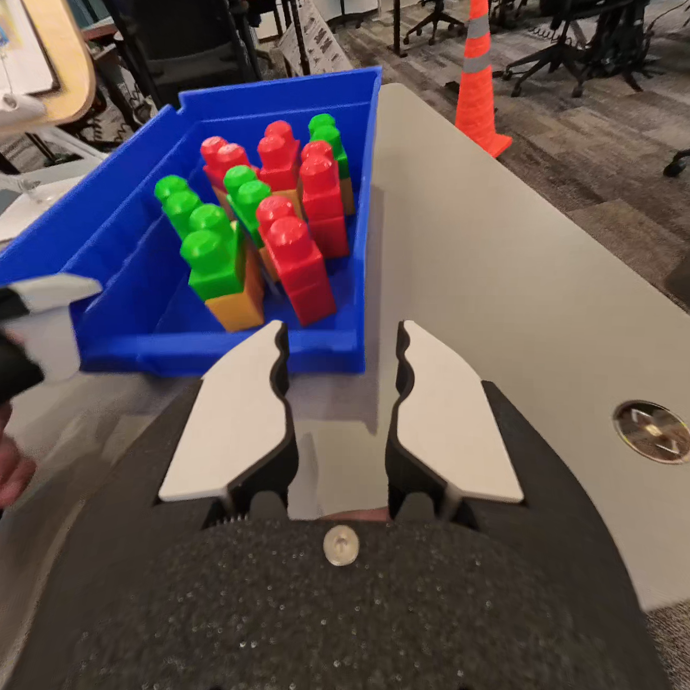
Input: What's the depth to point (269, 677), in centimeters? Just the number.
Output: 3.7
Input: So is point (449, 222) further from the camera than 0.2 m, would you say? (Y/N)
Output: Y
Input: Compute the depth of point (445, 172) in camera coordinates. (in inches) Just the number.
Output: 13.6
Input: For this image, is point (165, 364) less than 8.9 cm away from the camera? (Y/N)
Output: N
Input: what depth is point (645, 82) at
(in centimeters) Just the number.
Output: 199.6
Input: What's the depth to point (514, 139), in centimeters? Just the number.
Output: 179.7
